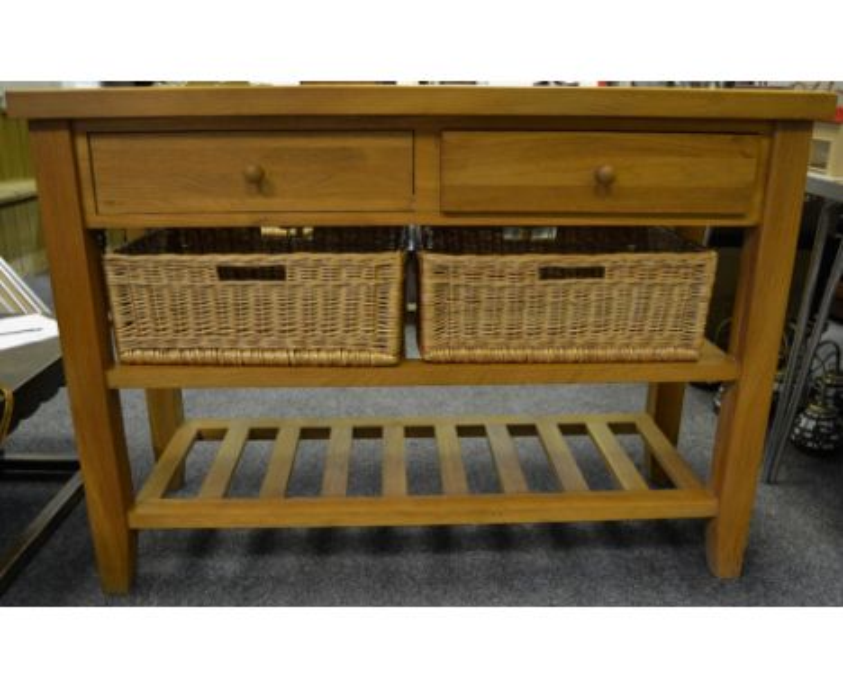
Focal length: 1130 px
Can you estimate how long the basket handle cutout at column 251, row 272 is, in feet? 0.4
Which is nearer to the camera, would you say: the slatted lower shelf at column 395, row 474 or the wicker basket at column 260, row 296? wicker basket
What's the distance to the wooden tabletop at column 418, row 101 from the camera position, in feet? 5.0
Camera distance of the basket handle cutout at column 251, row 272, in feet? 6.5
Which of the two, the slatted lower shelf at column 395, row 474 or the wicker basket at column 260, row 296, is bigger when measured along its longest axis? slatted lower shelf
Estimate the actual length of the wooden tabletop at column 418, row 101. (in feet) 3.7
